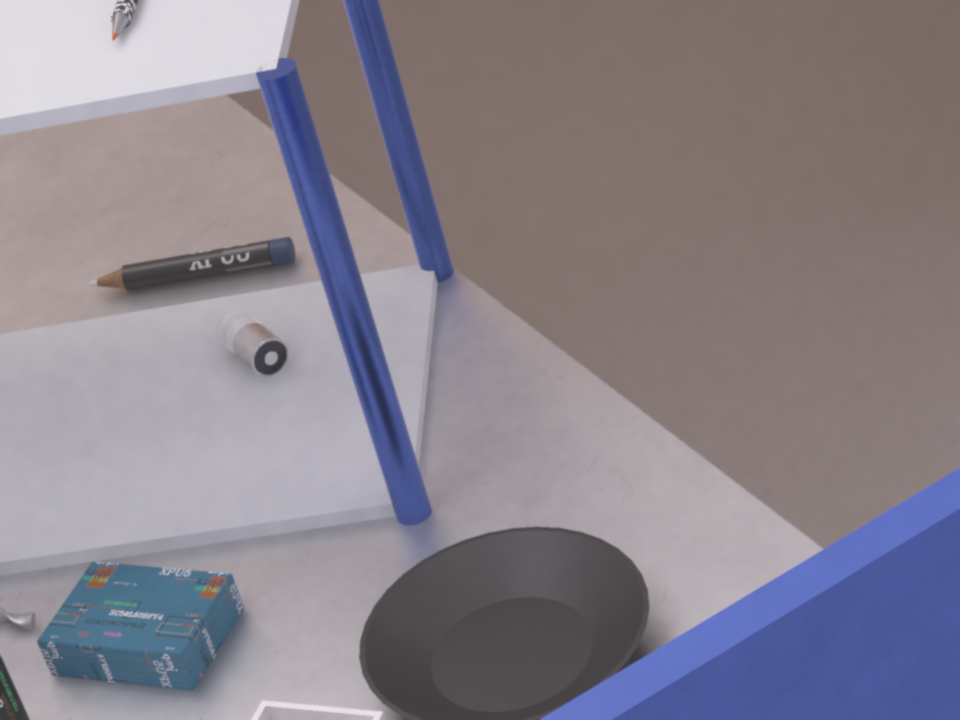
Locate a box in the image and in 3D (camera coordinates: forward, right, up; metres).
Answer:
[141,625], at (1.362, -0.186, -0.146)

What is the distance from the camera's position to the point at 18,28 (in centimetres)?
137.3

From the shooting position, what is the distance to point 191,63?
129.1 cm

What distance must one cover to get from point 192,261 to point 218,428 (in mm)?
193

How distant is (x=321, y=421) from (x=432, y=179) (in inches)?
64.33

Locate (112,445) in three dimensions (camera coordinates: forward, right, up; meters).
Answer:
(1.541, -0.228, -0.053)

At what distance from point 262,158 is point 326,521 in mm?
450

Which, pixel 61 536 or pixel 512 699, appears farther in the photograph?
pixel 61 536

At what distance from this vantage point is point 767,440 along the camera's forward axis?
254.8cm

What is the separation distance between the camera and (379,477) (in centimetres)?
145.3

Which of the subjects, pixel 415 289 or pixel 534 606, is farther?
pixel 415 289

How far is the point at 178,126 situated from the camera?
74.11 inches

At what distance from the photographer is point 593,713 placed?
3.125 feet

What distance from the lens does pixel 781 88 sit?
311.2 centimetres

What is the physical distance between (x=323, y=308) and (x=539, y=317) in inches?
48.05

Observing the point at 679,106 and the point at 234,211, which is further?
the point at 679,106

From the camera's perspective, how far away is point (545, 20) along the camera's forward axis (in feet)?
11.155

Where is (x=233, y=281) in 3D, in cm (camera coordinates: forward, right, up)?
(168.4, -16.7, 5.3)
